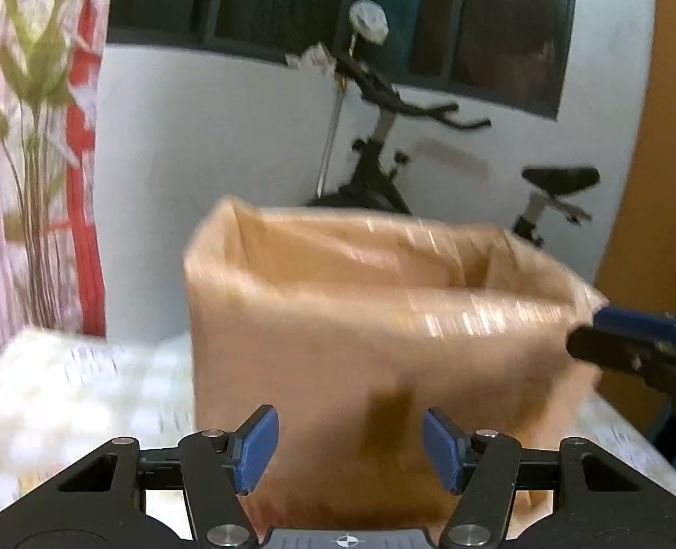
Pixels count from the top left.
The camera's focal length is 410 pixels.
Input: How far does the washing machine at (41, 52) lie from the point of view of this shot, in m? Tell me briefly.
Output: I can't find the washing machine in this picture.
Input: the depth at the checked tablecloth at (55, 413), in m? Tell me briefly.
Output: The depth of the checked tablecloth at (55, 413) is 0.355 metres.
